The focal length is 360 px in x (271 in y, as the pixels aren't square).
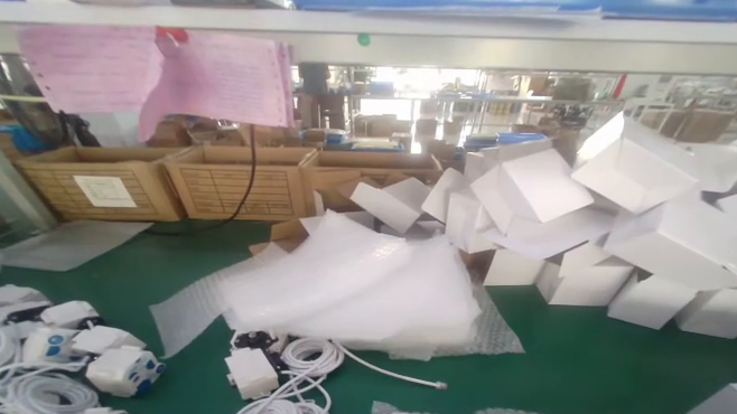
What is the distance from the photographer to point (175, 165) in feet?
2.998

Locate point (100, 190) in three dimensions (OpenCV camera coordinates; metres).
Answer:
(-0.605, -0.035, 0.882)

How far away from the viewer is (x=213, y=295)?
1.599 feet

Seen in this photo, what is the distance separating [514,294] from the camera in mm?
590

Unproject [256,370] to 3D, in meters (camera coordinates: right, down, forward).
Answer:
(-0.128, 0.245, 0.361)

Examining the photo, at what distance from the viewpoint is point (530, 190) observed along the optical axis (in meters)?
0.444

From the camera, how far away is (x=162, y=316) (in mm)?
509

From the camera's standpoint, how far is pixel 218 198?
94.0cm

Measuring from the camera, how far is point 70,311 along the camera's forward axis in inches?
18.10

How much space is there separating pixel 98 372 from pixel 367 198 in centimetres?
52.7

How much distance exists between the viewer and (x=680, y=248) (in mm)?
388

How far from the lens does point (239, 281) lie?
0.505 m

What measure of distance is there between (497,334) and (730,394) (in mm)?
249

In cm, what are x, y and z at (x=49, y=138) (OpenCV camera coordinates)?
(-105.3, -27.3, 136.4)
